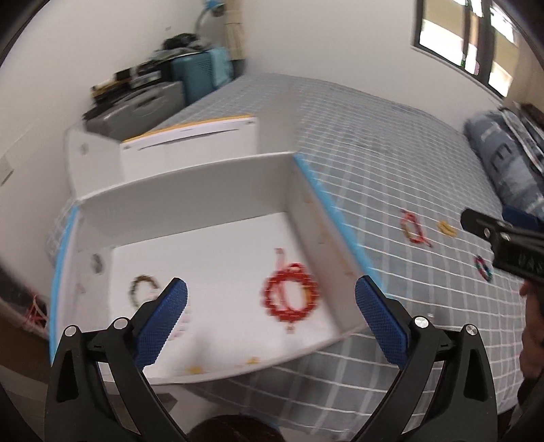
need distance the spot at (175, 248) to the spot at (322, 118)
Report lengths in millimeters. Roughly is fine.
703mm

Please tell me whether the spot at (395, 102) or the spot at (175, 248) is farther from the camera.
the spot at (395, 102)

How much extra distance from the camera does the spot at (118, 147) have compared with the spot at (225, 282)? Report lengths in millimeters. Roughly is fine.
94mm

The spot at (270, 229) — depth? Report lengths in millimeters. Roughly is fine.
341mm

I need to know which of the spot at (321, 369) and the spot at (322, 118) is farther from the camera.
the spot at (322, 118)

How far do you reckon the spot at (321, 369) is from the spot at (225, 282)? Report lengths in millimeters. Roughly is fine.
174mm

